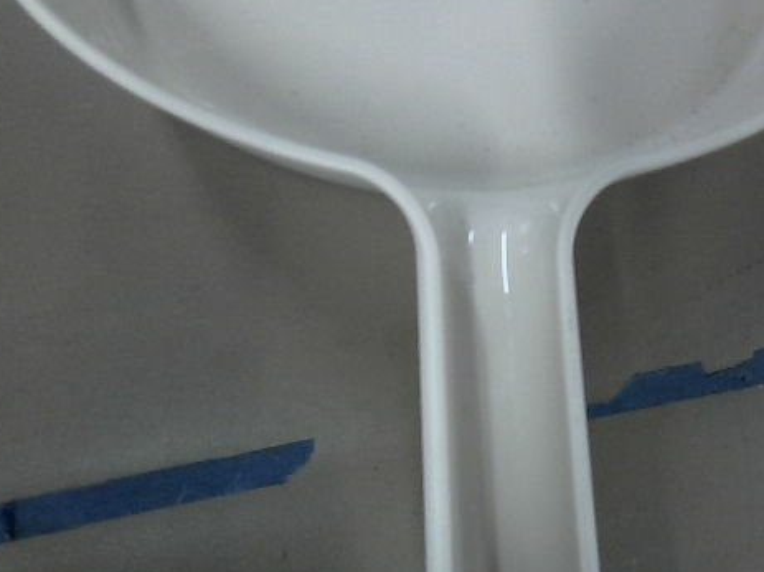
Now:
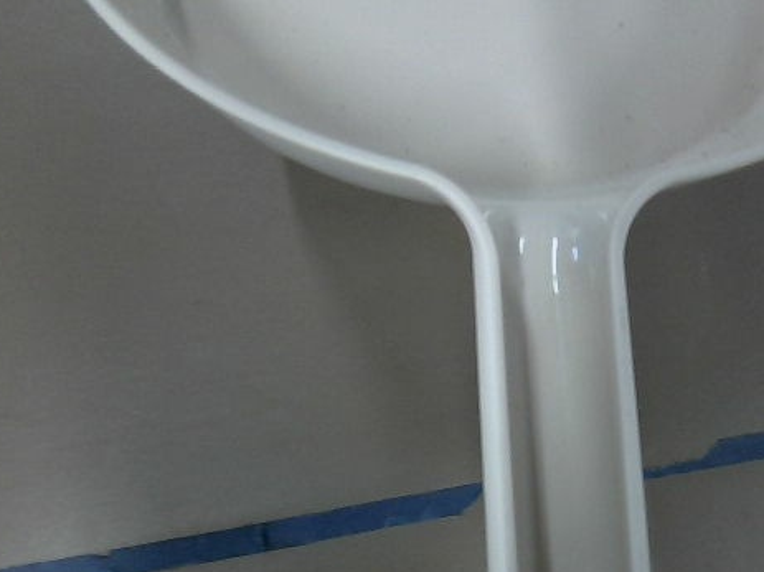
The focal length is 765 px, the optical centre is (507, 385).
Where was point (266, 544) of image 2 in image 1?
[12, 530]
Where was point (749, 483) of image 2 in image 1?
[676, 432]
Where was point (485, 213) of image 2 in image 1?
moved
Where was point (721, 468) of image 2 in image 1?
[638, 413]
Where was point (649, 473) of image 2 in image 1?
hidden
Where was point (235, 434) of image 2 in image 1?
out of view
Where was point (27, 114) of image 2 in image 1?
out of view
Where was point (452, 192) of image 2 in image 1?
moved
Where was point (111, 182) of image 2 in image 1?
out of view
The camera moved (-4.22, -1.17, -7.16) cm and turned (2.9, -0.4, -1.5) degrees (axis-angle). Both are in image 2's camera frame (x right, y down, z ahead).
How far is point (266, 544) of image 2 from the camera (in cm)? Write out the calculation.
Same point in image 1: (12, 530)
Lens distortion: small
With the camera's turn undone = (12, 530) rotated by (-2.9, 0.4, 1.5) degrees = (10, 557)
Disparity in x = 10 − 266 = -256 px
Pixels from centre = 10 − 507 = -497 px
Depth = (focal length × move right − pixels from centre × move ahead) ÷ disparity = (765 × (-4.22) − (-497) × (-7.16)) ÷ (-256) = (-3228.3 − 3558.52) ÷ (-256) = -6786.82 ÷ (-256) = 26.5 cm
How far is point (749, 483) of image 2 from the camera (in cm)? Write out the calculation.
Same point in image 1: (676, 432)
Lens distortion: small
With the camera's turn undone = (676, 432) rotated by (-2.9, 0.4, 1.5) degrees = (681, 476)
Disparity in x = 681 − 749 = -68 px
Pixels from centre = 681 − 507 = 174 px
Depth = (focal length × move right − pixels from centre × move ahead) ÷ disparity = (765 × (-4.22) − 174 × (-7.16)) ÷ (-68) = (-3228.3 − (-1245.84)) ÷ (-68) = -1982.46 ÷ (-68) = 29.2 cm
